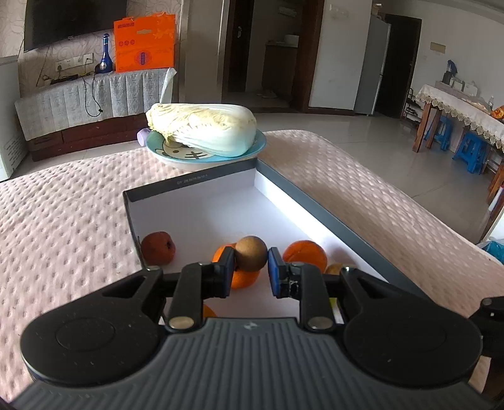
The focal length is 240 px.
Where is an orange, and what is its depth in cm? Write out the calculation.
Location: (304, 254)
Edges: (286, 248), (327, 259)
Apparent size = √((327 − 286)² + (259 − 248)²) = 42 px
Real size ≈ 3.7 cm
Depth = focal length × real size / apparent size = 240 × 3.7 / 42 = 21.1 cm
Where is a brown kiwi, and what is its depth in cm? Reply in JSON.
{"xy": [251, 253], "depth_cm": 14.3}
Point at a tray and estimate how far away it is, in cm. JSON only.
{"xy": [315, 207], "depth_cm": 23.9}
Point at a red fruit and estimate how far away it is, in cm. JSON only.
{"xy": [157, 248], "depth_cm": 19.0}
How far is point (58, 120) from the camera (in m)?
1.14
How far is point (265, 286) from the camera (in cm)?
19.7
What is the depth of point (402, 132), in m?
2.75
